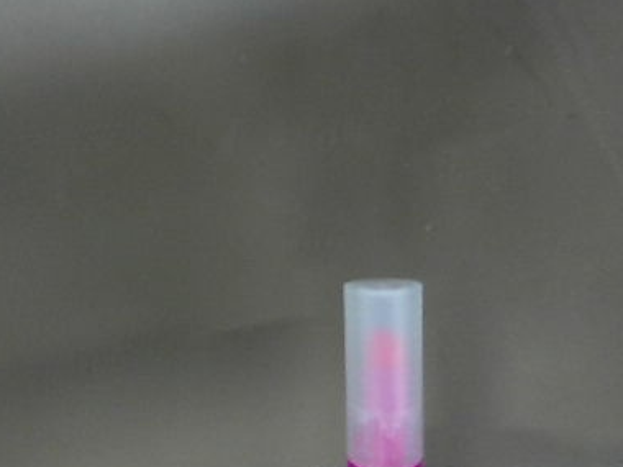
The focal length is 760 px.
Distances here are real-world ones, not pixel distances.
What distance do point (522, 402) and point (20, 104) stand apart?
5.81 inches

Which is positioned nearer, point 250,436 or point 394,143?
point 394,143

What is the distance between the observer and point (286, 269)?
0.193m

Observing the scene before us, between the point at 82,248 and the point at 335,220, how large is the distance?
0.067 metres

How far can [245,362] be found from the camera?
199 millimetres

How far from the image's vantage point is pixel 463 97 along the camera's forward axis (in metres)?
0.179

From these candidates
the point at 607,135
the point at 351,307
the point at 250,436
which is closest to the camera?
the point at 351,307

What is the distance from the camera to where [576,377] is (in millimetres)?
188

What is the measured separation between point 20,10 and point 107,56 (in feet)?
0.080

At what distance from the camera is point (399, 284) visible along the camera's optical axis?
0.153m

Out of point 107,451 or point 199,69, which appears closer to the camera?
point 199,69

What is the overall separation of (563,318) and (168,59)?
0.116 m

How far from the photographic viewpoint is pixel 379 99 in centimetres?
18.1

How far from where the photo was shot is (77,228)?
198 mm

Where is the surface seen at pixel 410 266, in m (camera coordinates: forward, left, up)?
(0.188, -0.025, -0.008)

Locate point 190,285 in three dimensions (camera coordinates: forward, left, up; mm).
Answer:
(197, 31, -14)

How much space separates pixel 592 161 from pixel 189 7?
10.2cm

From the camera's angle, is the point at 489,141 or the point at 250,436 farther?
the point at 250,436

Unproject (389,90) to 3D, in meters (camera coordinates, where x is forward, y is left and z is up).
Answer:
(0.181, -0.018, 0.034)

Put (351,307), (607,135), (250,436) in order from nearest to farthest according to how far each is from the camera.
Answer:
(351,307) → (607,135) → (250,436)

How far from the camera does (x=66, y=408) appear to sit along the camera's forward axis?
209 mm

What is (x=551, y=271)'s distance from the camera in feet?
0.602
